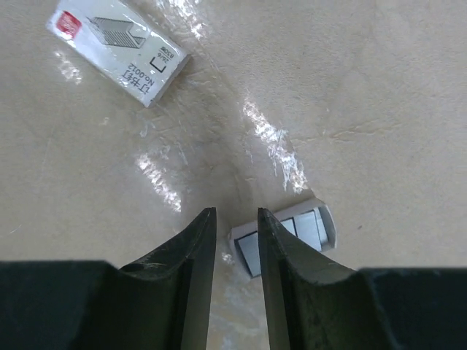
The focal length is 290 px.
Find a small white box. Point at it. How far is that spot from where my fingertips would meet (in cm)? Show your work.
Where the fingertips would meet: pixel (236, 214), depth ≈ 14.9 cm
Small white box: pixel (133, 54), depth ≈ 12.7 cm
Ahead = object depth - fingertip depth = 12.7 - 14.9 = -2.2 cm
Right of the fingertips ≈ -4.6 cm
Down from the fingertips ≈ -7.4 cm
Straight-line distance = √(ahead² + right² + down²) = √((-2.2)² + (-4.6)² + (-7.4)²) = 9.0 cm
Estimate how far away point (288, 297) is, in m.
0.058
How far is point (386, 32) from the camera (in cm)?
14.9
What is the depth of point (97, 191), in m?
0.159
